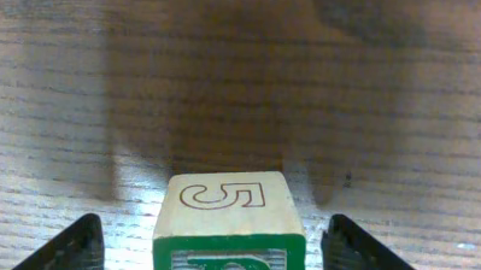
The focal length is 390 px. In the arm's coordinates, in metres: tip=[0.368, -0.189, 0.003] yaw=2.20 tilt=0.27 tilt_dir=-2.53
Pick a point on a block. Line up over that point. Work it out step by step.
Block: pixel (229, 238)
Going straight down, the gripper lands at: (206, 237)
Offset right in the image ≈ 0.005 m
Offset up in the image ≈ 0.010 m
Image right, in the arm's axes = (cos(yaw), sin(yaw)) = (cos(2.20), sin(2.20)) = (-0.589, 0.808)
Image up, in the arm's axes = (-sin(yaw), cos(yaw)) = (-0.808, -0.589)
Move = offset right × image right + offset up × image up = 0.005 × (-0.589, 0.808) + 0.010 × (-0.808, -0.589) = (-0.011, -0.002) m
New position = tip + move = (0.368, -0.189) + (-0.011, -0.002) = (0.357, -0.191) m
Distance to move = √((-0.011)² + (-0.002)²) = 0.011 m
Lined up before the move (within 0.02 m)? 0.011 < 0.02, so yes
